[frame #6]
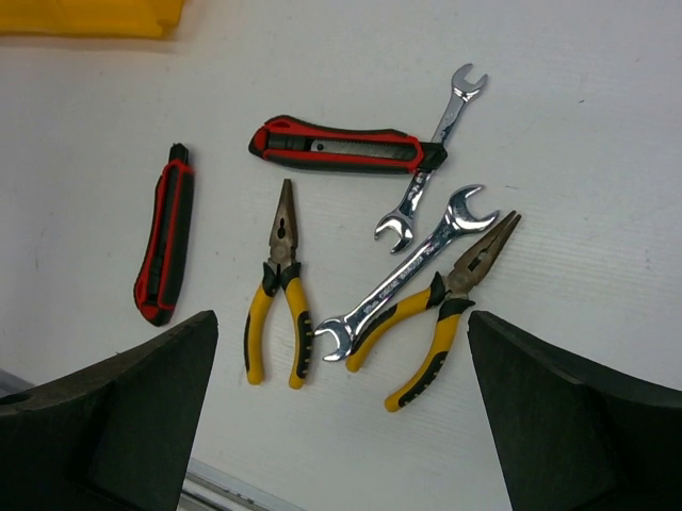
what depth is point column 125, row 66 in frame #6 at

roughly 41.0 cm

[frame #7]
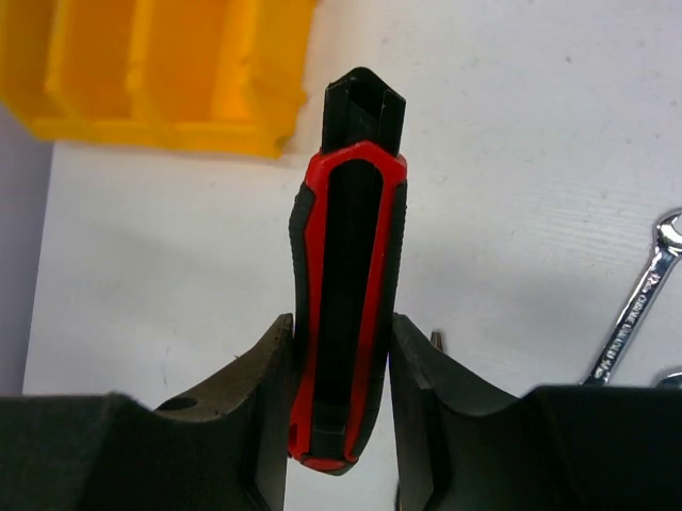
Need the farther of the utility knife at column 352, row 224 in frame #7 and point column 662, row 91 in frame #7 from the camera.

point column 662, row 91 in frame #7

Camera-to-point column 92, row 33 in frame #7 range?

roughly 40.0 cm

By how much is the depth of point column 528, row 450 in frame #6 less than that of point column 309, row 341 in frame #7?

3.2 cm

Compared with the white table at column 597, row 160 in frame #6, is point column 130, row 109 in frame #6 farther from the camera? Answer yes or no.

yes

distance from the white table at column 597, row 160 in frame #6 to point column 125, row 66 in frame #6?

roughly 42.7 cm

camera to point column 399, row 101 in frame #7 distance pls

roughly 11.1 cm

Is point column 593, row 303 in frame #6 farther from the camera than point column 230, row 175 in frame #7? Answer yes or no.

no

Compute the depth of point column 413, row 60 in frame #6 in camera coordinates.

roughly 32.0 cm

